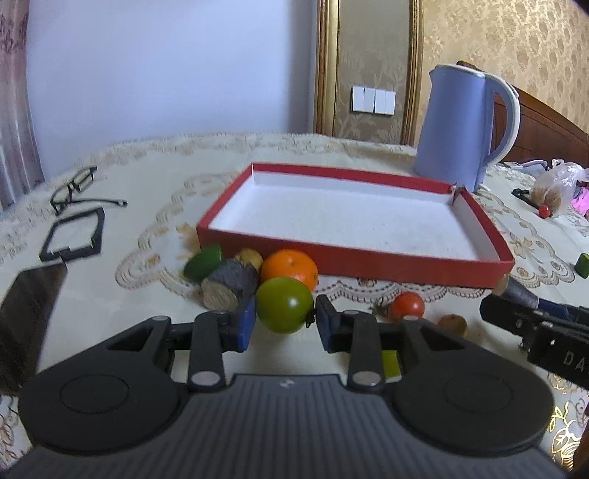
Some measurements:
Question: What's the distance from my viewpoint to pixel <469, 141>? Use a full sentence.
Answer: The image puts pixel <469, 141> at a depth of 39.1 centimeters.

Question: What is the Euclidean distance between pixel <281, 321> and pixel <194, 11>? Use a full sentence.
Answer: Pixel <281, 321> and pixel <194, 11> are 105.5 centimeters apart.

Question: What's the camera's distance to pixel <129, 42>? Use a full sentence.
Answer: The camera sees pixel <129, 42> at a depth of 70.3 centimeters.

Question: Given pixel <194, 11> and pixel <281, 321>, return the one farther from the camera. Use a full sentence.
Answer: Comparing how far pixel <194, 11> and pixel <281, 321> are from the camera, the farther is pixel <194, 11>.

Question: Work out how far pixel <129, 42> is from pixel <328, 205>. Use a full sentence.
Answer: The 3D distance between pixel <129, 42> and pixel <328, 205> comes to 98.8 centimeters.

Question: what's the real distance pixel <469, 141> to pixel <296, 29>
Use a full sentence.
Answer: The distance separating pixel <469, 141> and pixel <296, 29> is roughly 75.2 centimeters.

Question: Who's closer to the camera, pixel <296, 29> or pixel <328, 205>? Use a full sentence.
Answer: Comparing pixel <296, 29> and pixel <328, 205>, the smaller distance from the camera belongs to pixel <328, 205>.

